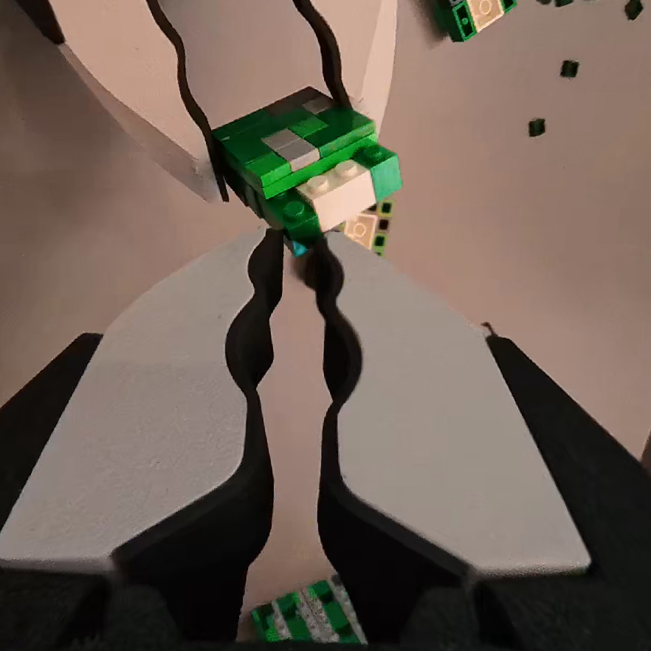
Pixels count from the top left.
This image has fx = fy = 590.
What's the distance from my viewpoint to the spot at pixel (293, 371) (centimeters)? Roughly 31.5 centimeters.
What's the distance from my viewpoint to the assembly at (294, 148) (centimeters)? Roughly 13.9 centimeters.
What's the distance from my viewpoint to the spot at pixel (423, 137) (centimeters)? Roughly 29.3 centimeters.
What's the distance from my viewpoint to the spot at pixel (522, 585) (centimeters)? Roughly 6.5 centimeters.
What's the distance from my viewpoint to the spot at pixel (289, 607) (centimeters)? Roughly 36.7 centimeters.
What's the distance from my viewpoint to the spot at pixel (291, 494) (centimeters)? Roughly 34.6 centimeters.
